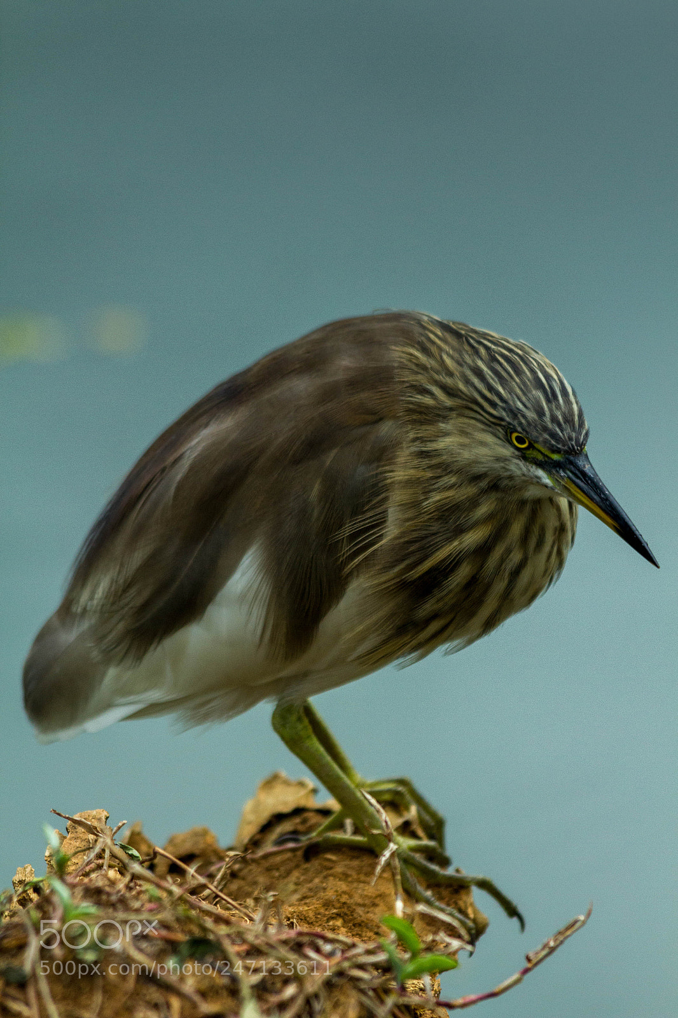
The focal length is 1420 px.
The estimated depth of the bird from the camera is 64.8 cm.
The 3D distance between the bird at (324, 546) and the small plant sprout at (413, 951) comes to 21.1 cm.
